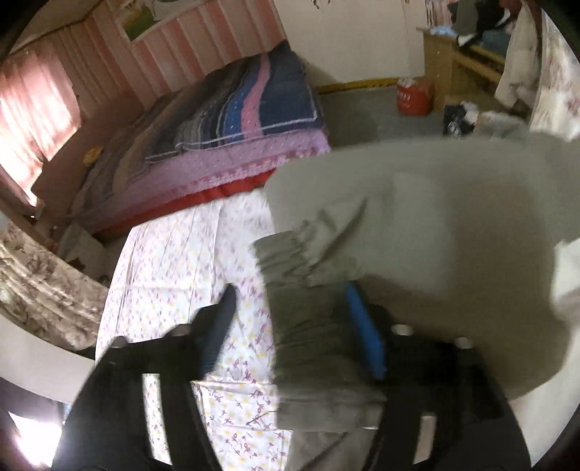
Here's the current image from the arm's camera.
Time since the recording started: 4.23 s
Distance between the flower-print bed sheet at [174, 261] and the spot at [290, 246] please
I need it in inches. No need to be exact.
The distance is about 6 inches.
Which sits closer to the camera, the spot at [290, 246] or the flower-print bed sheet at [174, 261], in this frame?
Pretty sure it's the spot at [290, 246].
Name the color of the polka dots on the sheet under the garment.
No polka dots; it has a floral print
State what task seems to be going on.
A garment seems to be being spread out or folded on a bed.
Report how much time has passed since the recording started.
4.23 s
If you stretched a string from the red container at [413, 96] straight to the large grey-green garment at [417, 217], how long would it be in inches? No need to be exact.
Around 69 inches, point to point.
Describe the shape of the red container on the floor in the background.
Roughly cylindrical
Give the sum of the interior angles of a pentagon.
540 degrees
